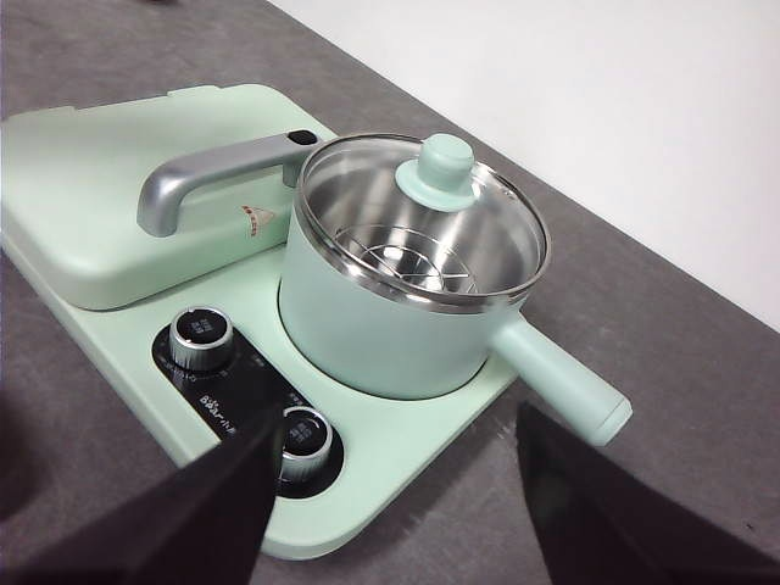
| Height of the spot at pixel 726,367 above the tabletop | 0 mm |
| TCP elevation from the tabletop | 223 mm |
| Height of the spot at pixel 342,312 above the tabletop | 111 mm |
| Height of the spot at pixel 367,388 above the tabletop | 60 mm |
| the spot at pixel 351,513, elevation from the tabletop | 55 mm |
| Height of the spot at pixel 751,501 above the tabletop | 0 mm |
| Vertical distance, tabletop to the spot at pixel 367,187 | 125 mm |
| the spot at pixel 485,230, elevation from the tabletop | 122 mm |
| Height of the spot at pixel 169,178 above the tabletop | 124 mm |
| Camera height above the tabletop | 324 mm |
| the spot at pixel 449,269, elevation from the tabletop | 90 mm |
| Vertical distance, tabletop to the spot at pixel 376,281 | 142 mm |
